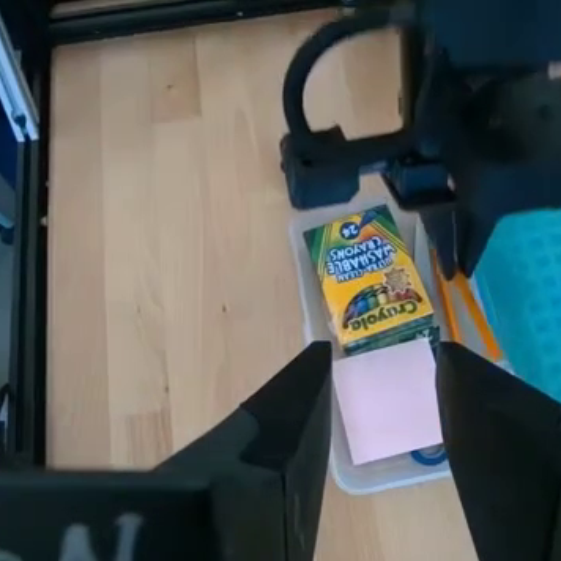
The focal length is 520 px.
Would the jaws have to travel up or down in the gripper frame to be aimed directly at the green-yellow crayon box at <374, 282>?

down

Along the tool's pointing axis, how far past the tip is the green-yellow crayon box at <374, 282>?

26.2 centimeters

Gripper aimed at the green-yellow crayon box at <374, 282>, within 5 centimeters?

no

